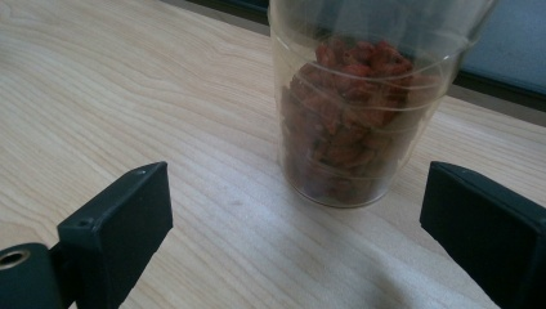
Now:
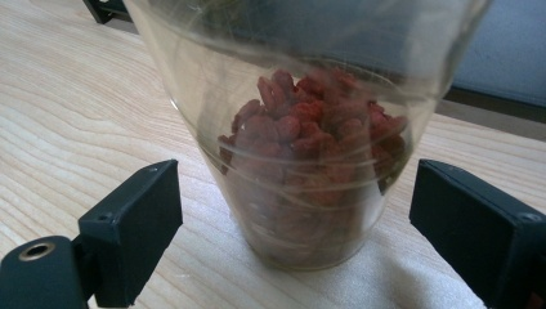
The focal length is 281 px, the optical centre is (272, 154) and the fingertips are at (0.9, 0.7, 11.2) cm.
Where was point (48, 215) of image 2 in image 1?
[119, 150]
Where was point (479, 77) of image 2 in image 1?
[499, 70]
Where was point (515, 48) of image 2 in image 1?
[535, 48]
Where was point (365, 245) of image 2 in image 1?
[387, 194]
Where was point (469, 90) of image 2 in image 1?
[489, 79]
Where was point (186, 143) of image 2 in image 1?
[235, 104]
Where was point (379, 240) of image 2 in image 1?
[400, 191]
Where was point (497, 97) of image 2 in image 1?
[513, 86]
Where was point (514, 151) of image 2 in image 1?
[523, 134]
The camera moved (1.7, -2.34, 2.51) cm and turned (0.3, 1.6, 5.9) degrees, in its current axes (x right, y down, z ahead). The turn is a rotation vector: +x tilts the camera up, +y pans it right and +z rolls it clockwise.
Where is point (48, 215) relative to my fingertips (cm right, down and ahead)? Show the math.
Same point in image 1: (119, 150)
Lens distortion: small
With the camera's turn undone = (119, 150) rotated by (-0.3, -1.6, -5.9) degrees = (109, 168)
Shift in x = 109 - 48 = 61 px
Pixels from centre = 109 - 272 = -163 px
Depth = (focal length × move right - pixels from centre × move ahead) / shift = (281 × 1.7 - (-163) × 2.51) / 61 = (477.7 - (-409.13)) / 61 = 886.83 / 61 = 14.5 cm
Right of the camera ≈ -11.7 cm
Down from the camera ≈ 3.2 cm
Offset = (right, down, depth) - fingertips = (-11.7, 3.2, 14.5) - (0.9, 0.7, 11.2) = (-12.6, 2.5, 3.3) cm
Would closing now pinch that exact spot? no
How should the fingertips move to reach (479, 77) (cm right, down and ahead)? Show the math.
Same point in image 1: (499, 70)
Lens distortion: small
With the camera's turn undone = (499, 70) rotated by (-0.3, -1.6, -5.9) degrees = (477, 51)
Shift in y = 51 - 77 = -26 px
Pixels from centre = 51 - 154 = -103 px
Depth = (focal length × move down - pixels from centre × move ahead) / shift = (281 × (-2.34) - (-103) × 2.51) / (-26) = (-657.54 - (-258.53)) / (-26) = -399.01 / (-26) = 15.3 cm
Right of the camera = (x - centre x) × depth / focal length = (479 - 272) × 15.3 / 281 = 11.3 cm
Down from the camera = (y - centre y) × depth / focal length = (77 - 154) × 15.3 / 281 = -4.2 cm
Offset = (right, down, depth) - fingertips = (11.3, -4.2, 15.3) - (0.9, 0.7, 11.2) = (10.4, -4.9, 4.1) cm
Would closing now pinch that exact spot? no
